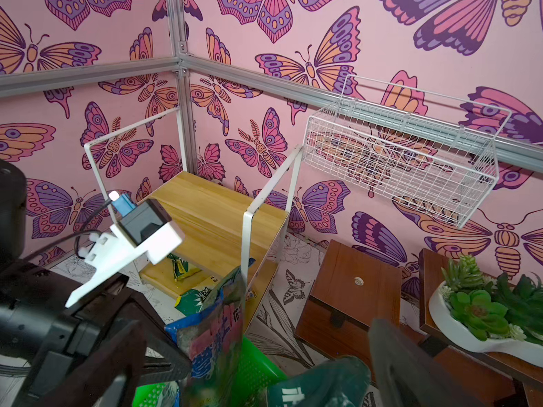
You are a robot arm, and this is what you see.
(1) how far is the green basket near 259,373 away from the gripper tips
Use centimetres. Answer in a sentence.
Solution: From the end effector fingertips to the green basket near 259,373 it is 38.4cm.
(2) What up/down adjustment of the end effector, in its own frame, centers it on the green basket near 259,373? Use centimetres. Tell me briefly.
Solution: Move 34.2cm down.
